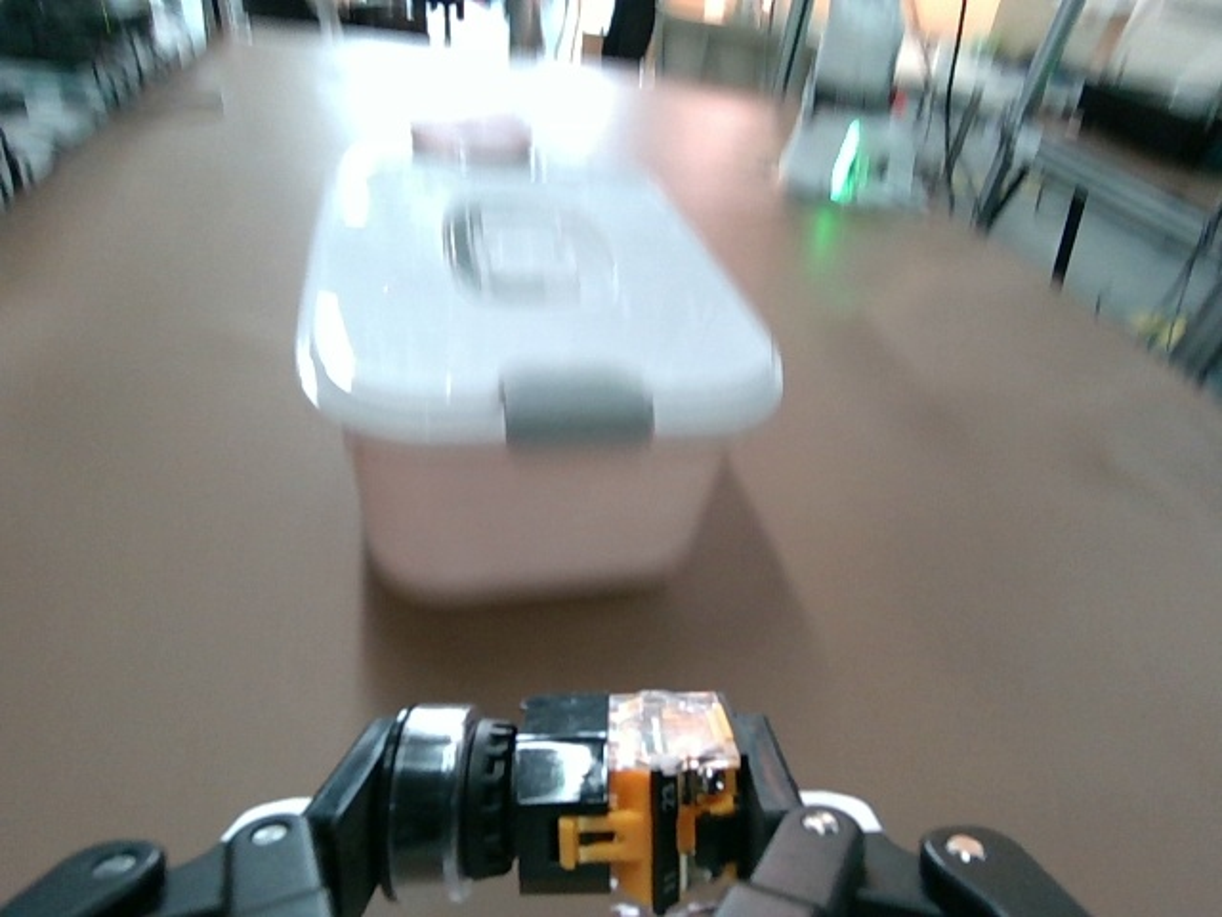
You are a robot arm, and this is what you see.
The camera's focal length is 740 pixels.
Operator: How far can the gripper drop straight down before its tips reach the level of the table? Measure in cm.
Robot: 18.1 cm
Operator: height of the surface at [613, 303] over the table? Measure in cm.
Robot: 15.8 cm
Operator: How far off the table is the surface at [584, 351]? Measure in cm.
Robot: 15.7 cm
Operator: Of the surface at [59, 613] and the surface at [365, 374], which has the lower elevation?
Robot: the surface at [59, 613]
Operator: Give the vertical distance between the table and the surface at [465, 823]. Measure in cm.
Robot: 20.2 cm
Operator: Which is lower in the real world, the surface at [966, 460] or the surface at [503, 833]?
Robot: the surface at [966, 460]
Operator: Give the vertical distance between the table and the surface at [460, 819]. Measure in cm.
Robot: 20.3 cm
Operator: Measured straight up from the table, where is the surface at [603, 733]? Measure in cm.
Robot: 21.2 cm
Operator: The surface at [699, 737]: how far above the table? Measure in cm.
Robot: 21.6 cm
